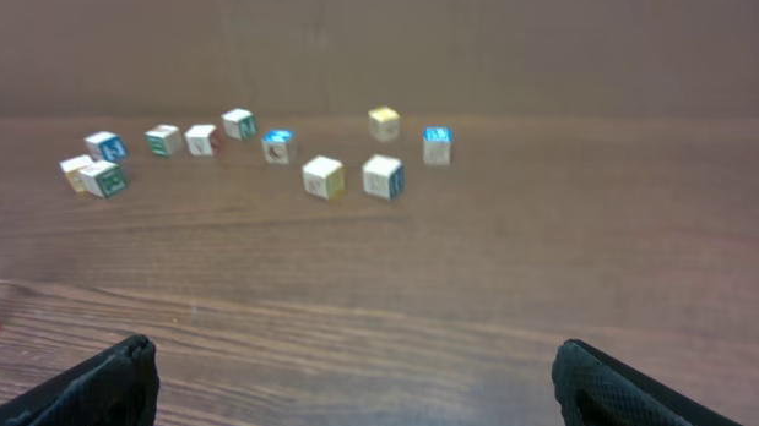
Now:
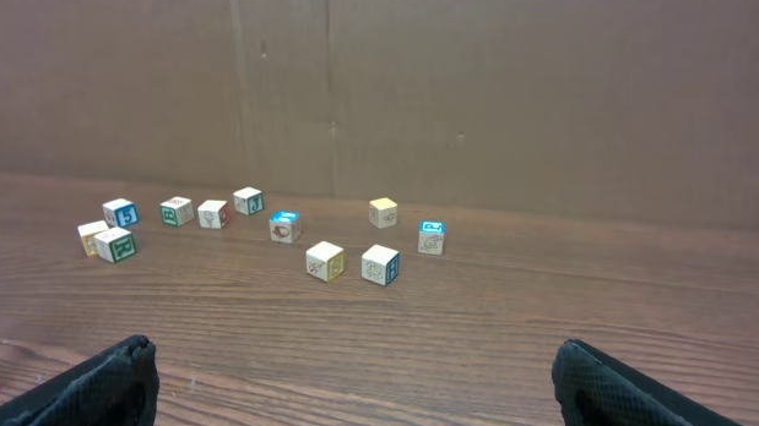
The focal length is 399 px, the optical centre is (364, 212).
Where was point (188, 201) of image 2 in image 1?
[174, 128]
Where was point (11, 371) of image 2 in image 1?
[10, 309]
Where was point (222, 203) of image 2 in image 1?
[211, 128]
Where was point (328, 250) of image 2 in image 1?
[325, 165]
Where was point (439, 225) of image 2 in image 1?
[445, 132]
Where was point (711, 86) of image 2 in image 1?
out of view
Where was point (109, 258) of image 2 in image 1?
[99, 193]
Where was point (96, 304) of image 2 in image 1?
[89, 239]
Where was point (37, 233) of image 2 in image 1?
[23, 173]
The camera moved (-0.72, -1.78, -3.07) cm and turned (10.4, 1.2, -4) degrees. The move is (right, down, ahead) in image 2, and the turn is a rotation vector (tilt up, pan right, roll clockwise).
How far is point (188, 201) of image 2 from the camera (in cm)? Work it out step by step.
In image 1: (174, 128)
Lens distortion: small
Without the rotation = (174, 128) rotated by (-10.4, -1.2, 4) degrees = (172, 188)
Disparity in x = 172 − 188 = -16 px
Pixels from centre = 172 − 364 = -192 px
Depth = (focal length × move right − pixels from centre × move ahead) ÷ disparity = (399 × (-0.72) − (-192) × (-3.07)) ÷ (-16) = (-287.28 − 589.44) ÷ (-16) = -876.72 ÷ (-16) = 54.8 cm
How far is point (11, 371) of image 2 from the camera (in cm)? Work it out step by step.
In image 1: (10, 309)
Lens distortion: small
Without the rotation = (10, 309) rotated by (-10.4, -1.2, 4) degrees = (-36, 365)
Disparity in x = -36 − 11 = -47 px
Pixels from centre = -36 − 364 = -400 px
Depth = (focal length × move right − pixels from centre × move ahead) ÷ disparity = (399 × (-0.72) − (-400) × (-3.07)) ÷ (-47) = (-287.28 − 1228) ÷ (-47) = -1515.28 ÷ (-47) = 32.2 cm
